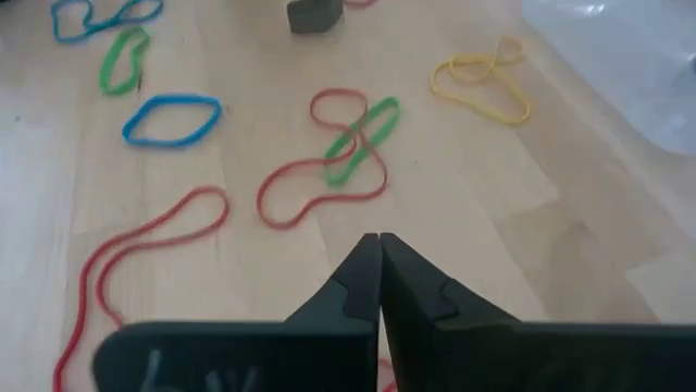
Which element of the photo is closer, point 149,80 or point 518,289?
point 518,289

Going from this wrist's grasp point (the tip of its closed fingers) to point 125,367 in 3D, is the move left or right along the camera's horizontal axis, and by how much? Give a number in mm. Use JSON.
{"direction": "left", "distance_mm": 32}

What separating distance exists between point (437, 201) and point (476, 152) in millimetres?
47

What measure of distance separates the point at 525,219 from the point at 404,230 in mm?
70

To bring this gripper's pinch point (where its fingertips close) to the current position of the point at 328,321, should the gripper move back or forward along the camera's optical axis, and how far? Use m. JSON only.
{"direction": "back", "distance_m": 0.052}

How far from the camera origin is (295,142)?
239 millimetres

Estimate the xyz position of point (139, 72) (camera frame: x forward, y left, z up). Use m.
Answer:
(0.284, 0.168, 0.100)

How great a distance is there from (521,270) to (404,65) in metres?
0.172

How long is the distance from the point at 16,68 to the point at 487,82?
0.383 metres

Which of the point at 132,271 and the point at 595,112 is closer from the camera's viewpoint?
the point at 132,271

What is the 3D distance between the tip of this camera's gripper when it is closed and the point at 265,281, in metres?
0.101

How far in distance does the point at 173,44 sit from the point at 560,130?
311 millimetres

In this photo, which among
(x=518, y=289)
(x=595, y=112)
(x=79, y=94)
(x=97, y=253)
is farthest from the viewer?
(x=79, y=94)

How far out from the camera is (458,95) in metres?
0.254

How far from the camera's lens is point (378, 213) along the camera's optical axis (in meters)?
0.208

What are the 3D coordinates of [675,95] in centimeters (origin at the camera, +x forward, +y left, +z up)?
(24.4, -22.9, 7.0)

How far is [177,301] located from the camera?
0.610 ft

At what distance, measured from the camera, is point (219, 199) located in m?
0.218

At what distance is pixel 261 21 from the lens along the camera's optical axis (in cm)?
31.2

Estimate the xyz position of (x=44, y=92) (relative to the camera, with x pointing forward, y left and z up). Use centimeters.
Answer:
(27.7, 24.0, 8.2)

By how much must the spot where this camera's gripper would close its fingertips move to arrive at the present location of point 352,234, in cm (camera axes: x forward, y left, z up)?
(9.2, 0.7, -0.3)

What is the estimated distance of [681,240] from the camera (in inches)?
7.51

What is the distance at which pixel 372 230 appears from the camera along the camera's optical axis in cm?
20.3

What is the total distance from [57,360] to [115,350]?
19.7cm

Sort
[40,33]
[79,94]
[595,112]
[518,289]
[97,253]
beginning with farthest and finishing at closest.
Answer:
[40,33], [79,94], [595,112], [97,253], [518,289]

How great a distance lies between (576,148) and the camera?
0.740 feet

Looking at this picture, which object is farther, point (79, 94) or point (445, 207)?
point (79, 94)
